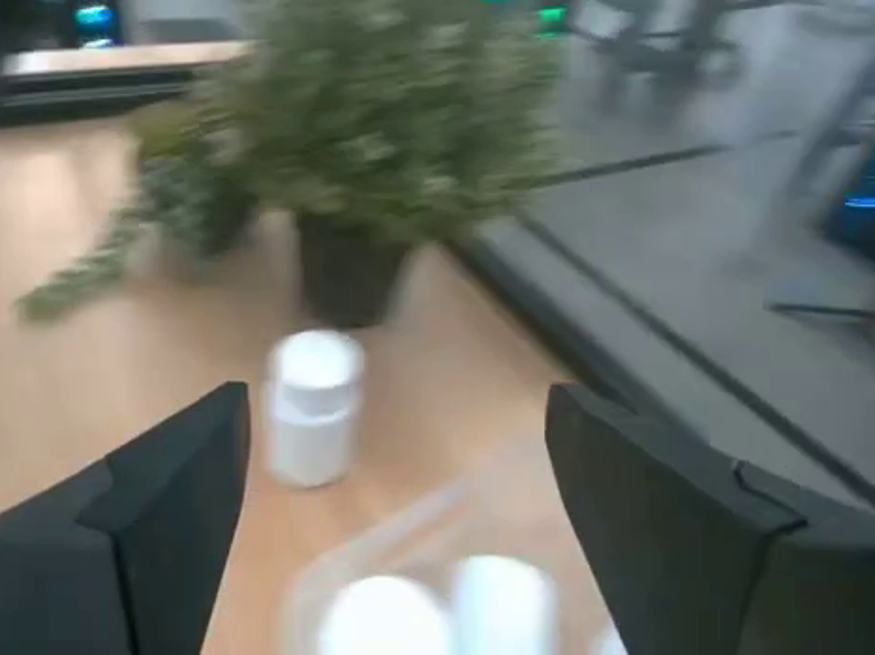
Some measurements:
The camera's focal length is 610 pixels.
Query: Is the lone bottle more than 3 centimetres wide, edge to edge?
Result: yep
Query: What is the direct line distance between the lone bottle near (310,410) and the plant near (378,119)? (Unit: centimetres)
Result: 13 centimetres
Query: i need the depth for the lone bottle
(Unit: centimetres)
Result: 26 centimetres
